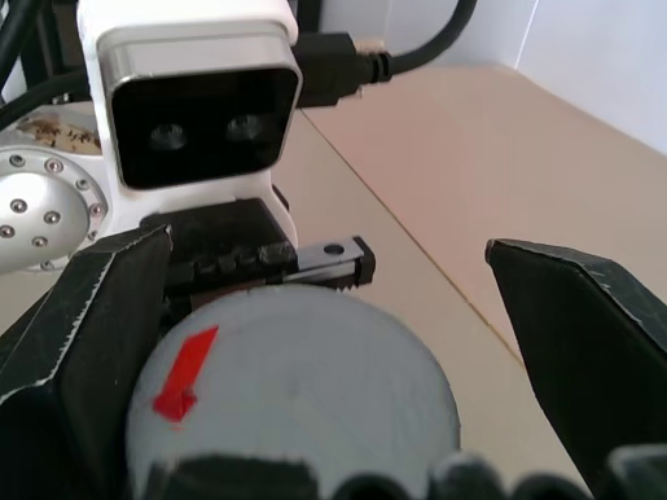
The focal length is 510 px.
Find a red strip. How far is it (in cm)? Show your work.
Location: (176, 399)
Endpoints: (166, 418), (212, 327)
Apparent size = √((212 − 166)² + (418 − 327)²) = 102 px
Real size ≈ 1.5 cm
Distance = focal length × real size / apparent size = 510 × 1.5 / 102 = 7.5 cm
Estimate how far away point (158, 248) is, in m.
0.10
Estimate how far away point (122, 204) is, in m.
0.13
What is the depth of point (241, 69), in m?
0.10
